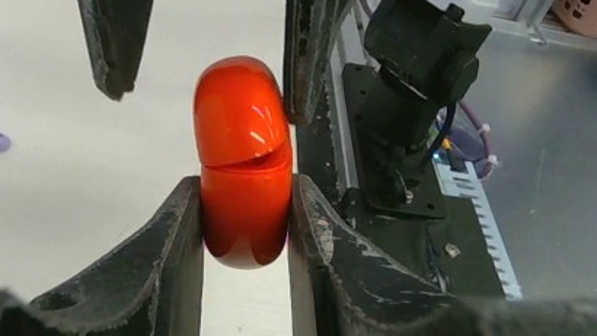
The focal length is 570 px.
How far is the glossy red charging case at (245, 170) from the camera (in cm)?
12.8
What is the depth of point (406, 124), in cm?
48.7
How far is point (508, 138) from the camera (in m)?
0.575
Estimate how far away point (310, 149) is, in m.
0.518
